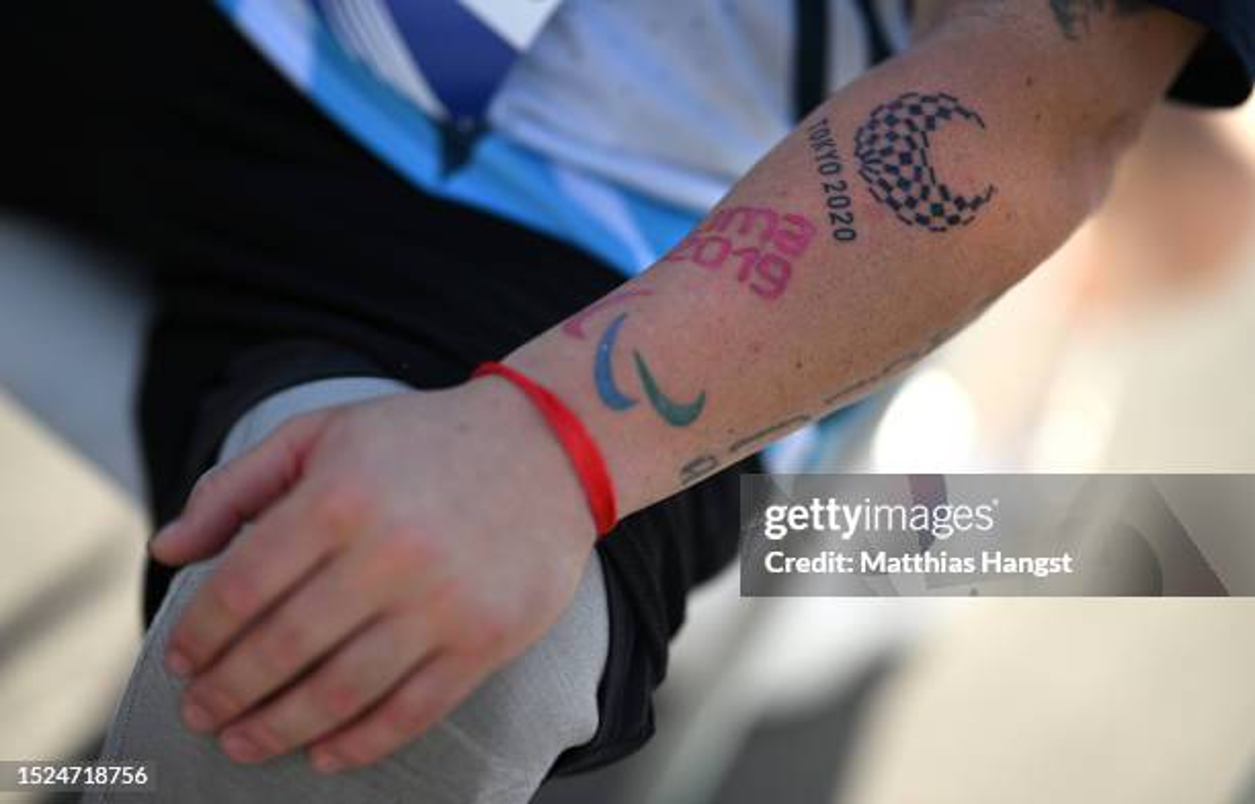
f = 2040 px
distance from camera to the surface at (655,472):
695 mm
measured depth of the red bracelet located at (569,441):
666 mm
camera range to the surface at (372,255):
876 mm
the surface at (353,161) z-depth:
930 mm
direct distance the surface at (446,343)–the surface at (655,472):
157 mm
